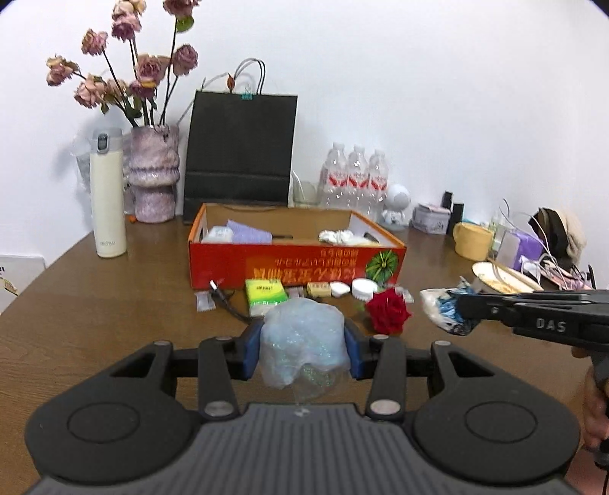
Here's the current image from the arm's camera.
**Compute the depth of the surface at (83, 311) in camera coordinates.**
28.4 centimeters

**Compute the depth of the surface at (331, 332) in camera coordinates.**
12.6 centimeters

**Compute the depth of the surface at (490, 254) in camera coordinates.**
68.9 centimeters

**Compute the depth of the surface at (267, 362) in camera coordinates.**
12.4 centimeters

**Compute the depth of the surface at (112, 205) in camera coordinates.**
40.3 centimeters

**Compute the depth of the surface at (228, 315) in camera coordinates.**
33.7 centimeters

